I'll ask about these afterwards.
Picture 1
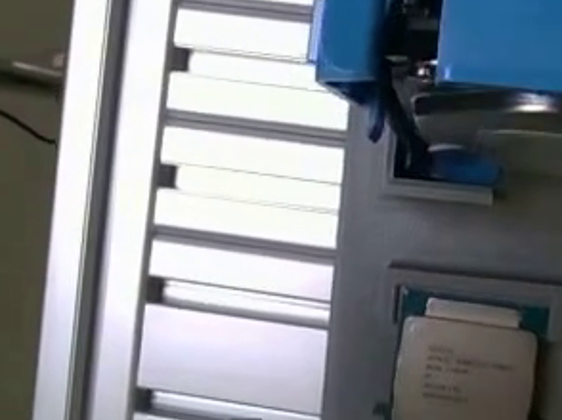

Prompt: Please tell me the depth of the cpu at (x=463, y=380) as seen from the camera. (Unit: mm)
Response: 226

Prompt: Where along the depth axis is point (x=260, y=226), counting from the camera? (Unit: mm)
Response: 261

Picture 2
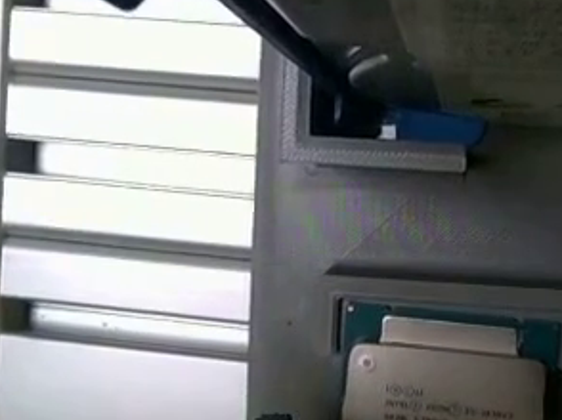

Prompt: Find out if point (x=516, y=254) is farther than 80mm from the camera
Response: yep

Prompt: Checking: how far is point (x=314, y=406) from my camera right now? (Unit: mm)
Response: 172

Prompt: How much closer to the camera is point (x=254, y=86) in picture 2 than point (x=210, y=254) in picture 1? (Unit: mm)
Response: 86

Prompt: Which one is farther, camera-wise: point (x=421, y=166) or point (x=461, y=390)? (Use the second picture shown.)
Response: point (x=461, y=390)

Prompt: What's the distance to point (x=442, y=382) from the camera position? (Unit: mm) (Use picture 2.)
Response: 153

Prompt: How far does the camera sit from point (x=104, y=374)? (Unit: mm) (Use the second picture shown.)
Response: 194

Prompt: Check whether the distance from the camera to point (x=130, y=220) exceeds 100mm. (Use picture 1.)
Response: yep

